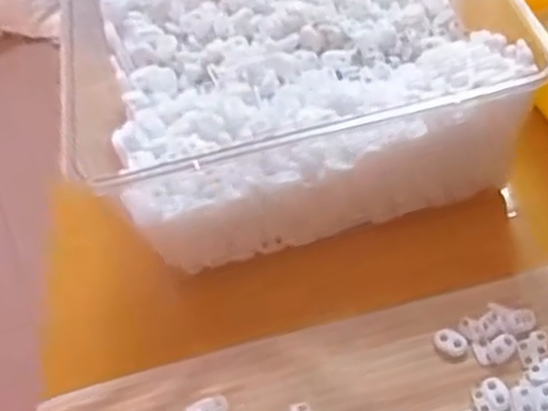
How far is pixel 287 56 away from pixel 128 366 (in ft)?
0.837

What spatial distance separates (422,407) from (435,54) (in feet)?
0.840

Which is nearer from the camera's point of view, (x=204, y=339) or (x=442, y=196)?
(x=442, y=196)

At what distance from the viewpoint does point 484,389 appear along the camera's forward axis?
18.51 inches

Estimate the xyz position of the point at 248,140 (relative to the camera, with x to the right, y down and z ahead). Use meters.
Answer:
(-0.015, -0.044, 0.520)

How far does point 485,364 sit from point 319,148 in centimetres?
17.7

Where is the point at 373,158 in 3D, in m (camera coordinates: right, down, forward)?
(0.064, -0.030, 0.490)

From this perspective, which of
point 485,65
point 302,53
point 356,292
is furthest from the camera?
point 356,292

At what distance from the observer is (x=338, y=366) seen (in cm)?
50.0

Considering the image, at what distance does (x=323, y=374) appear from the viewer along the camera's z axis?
49.9cm

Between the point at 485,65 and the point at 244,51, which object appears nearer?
the point at 485,65

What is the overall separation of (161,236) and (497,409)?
0.242 metres

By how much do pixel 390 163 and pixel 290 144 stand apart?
6.7 centimetres

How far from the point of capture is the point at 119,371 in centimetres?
59.2

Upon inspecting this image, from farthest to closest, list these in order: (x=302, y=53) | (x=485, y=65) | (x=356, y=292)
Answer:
(x=356, y=292)
(x=302, y=53)
(x=485, y=65)

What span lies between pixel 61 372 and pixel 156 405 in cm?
8.8

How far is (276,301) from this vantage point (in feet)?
2.130

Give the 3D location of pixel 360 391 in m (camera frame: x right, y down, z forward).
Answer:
(0.056, 0.118, 0.487)

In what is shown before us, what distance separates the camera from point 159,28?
2.051 feet

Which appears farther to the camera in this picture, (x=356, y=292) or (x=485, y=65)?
(x=356, y=292)

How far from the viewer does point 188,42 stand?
620 mm

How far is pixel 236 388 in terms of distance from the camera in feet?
1.653

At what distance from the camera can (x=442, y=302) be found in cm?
51.4
